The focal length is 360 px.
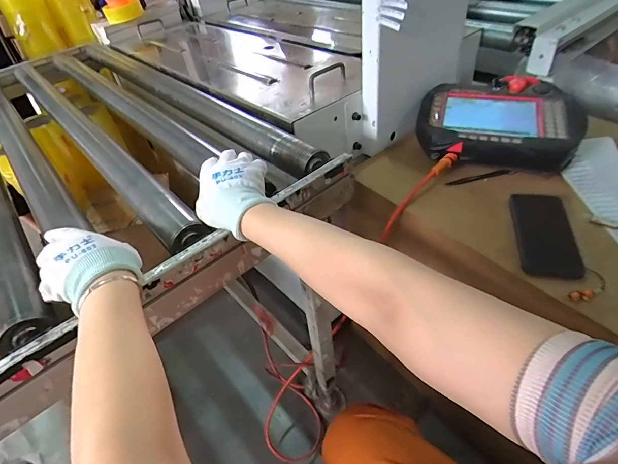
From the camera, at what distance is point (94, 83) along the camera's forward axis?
94.6 centimetres

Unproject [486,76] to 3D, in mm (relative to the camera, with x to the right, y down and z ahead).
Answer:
(635, -556, 1304)

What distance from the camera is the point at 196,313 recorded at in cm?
119.8

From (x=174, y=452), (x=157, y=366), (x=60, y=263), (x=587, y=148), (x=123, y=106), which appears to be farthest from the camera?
(x=123, y=106)

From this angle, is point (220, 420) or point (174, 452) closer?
point (174, 452)

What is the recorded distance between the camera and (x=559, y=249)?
53.7cm

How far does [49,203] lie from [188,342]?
0.723m

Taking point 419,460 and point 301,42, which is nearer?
point 419,460

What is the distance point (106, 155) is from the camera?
0.627 m

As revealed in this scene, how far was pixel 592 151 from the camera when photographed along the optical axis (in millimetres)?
691

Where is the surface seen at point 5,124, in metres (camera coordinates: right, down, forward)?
(-0.641, -0.227, 0.770)

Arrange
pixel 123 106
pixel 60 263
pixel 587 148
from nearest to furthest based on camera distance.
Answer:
pixel 60 263 < pixel 587 148 < pixel 123 106

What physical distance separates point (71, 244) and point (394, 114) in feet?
2.058

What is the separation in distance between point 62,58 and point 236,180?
1.060 m

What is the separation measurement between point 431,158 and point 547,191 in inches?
8.09

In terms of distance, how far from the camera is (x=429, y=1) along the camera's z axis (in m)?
0.757

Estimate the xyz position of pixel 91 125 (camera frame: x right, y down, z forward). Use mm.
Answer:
(-434, -212, 725)

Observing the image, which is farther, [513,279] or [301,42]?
[301,42]

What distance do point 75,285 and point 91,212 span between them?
88.4 centimetres

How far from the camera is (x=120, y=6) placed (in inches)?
46.92

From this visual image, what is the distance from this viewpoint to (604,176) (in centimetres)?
60.8

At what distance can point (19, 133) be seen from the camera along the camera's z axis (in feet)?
2.458

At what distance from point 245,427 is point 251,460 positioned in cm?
8.3
